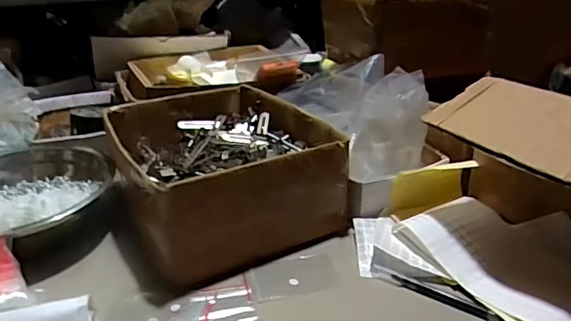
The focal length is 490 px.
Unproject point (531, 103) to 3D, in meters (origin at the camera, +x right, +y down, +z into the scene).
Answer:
(0.272, -0.063, 0.542)

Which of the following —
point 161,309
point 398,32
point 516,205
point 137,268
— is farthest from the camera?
point 398,32

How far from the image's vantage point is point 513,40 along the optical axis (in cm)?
60.2

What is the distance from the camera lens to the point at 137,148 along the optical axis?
765mm

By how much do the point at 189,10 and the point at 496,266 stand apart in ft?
2.585

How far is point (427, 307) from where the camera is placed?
0.506 meters

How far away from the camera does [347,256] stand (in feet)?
1.932

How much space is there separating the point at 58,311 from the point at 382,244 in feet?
1.142

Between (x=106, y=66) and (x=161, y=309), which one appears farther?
(x=106, y=66)

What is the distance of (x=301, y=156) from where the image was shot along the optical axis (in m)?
0.578

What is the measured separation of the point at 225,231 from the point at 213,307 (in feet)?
0.272

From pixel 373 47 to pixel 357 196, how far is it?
0.270 meters

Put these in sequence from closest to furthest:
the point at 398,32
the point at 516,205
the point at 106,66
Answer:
the point at 516,205 → the point at 398,32 → the point at 106,66

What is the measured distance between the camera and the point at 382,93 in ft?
2.186

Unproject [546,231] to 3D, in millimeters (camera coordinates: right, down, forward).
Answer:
(301, 82, 567)

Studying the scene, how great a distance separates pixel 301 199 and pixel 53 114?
59.7cm

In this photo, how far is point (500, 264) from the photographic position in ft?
1.827

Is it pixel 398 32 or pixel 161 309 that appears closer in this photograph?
pixel 161 309

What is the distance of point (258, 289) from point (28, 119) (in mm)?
539

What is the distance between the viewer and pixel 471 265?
54.5cm

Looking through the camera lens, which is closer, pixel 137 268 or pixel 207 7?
pixel 137 268

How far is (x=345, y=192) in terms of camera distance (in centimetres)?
62.1

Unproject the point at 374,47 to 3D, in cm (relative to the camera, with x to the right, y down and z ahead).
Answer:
(14.0, -17.7, 77.2)
